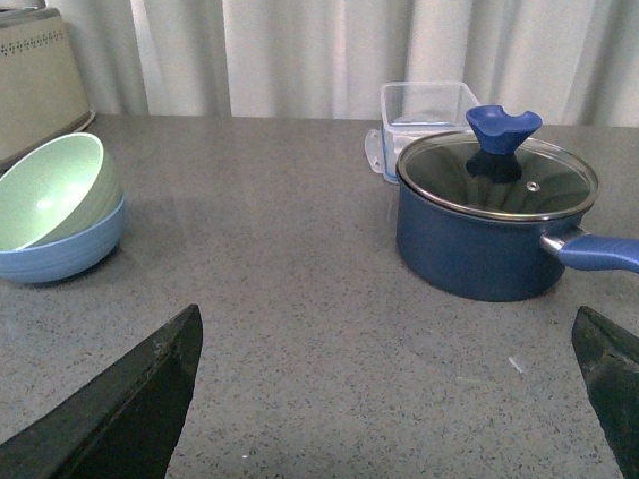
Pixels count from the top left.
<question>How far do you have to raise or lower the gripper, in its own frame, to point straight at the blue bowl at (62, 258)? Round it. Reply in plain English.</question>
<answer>Move 15 centimetres down.</answer>
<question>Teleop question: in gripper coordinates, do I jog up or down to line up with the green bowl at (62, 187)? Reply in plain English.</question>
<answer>It's down in the gripper's frame.</answer>
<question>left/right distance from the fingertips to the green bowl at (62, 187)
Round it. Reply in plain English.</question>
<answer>28 centimetres left, approximately.</answer>
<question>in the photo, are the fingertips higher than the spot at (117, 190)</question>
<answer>No.</answer>
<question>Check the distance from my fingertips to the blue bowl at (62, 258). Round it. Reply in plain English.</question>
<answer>About 36 centimetres from the blue bowl at (62, 258).</answer>
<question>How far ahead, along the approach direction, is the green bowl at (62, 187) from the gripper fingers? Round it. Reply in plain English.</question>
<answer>Still 32 centimetres.</answer>
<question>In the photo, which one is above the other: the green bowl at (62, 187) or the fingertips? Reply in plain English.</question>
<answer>The green bowl at (62, 187) appears above the fingertips in the photo.</answer>
